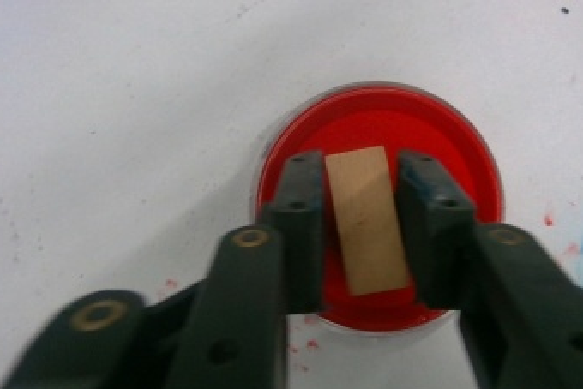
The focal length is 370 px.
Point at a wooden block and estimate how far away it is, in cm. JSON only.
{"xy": [366, 216], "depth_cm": 10.2}
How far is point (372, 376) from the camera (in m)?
0.127
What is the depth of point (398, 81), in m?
0.132
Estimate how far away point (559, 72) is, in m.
0.133
